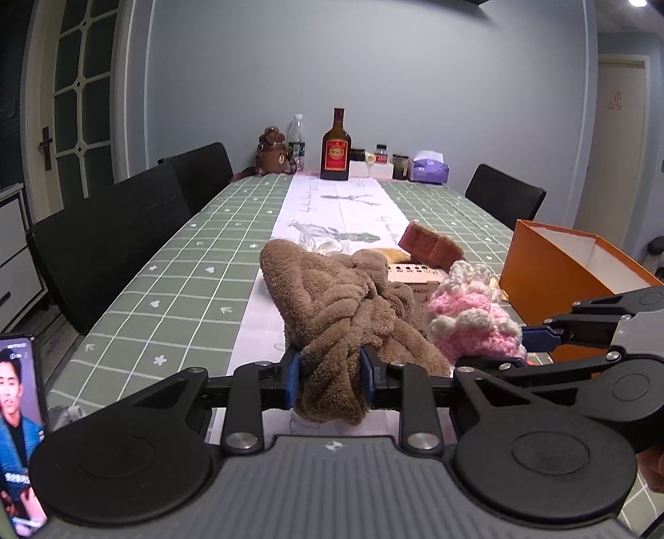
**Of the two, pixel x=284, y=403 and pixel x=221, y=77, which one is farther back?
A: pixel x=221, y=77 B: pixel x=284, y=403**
A

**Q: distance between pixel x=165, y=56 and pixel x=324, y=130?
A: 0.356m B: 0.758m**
B

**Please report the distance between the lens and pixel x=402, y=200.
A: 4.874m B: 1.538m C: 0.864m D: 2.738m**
C

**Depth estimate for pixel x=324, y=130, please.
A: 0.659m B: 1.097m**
B

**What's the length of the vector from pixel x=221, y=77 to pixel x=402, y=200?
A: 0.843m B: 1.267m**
A

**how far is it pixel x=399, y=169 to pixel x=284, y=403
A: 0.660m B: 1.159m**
B

